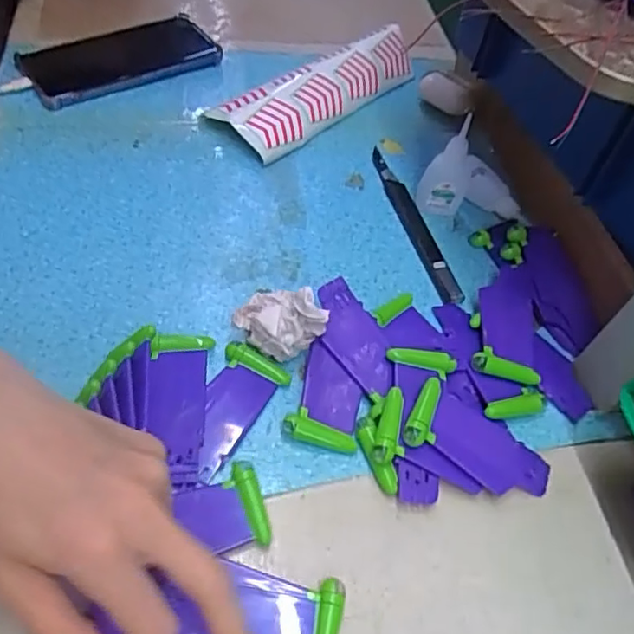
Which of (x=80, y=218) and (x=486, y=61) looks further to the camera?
(x=486, y=61)

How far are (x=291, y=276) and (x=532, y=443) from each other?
0.188 meters

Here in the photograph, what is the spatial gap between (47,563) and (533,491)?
9.99 inches

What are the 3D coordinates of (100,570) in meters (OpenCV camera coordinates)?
(-0.081, 0.094, 0.233)

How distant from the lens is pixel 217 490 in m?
0.324

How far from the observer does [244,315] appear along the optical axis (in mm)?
363

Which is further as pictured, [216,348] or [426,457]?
[216,348]

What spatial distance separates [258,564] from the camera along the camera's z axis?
30.9 cm

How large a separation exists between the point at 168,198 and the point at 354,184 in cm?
14.6

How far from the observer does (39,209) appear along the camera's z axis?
422 millimetres

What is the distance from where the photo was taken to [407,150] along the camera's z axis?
506 millimetres

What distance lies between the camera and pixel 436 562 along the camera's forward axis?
324 mm

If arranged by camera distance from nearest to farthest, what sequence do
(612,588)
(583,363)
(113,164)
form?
(612,588), (583,363), (113,164)

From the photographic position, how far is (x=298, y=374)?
0.378m

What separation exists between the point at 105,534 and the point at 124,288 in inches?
7.67

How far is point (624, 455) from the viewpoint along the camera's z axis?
37.1cm

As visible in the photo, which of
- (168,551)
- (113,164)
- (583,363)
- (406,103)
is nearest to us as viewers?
(168,551)

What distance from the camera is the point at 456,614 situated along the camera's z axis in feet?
1.023

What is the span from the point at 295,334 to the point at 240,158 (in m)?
0.194

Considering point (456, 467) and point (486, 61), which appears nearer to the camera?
point (456, 467)

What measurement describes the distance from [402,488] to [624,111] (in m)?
0.249

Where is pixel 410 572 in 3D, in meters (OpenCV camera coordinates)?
(0.048, 0.131, 0.319)

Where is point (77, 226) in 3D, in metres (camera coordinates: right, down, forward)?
(-0.168, -0.064, 0.418)
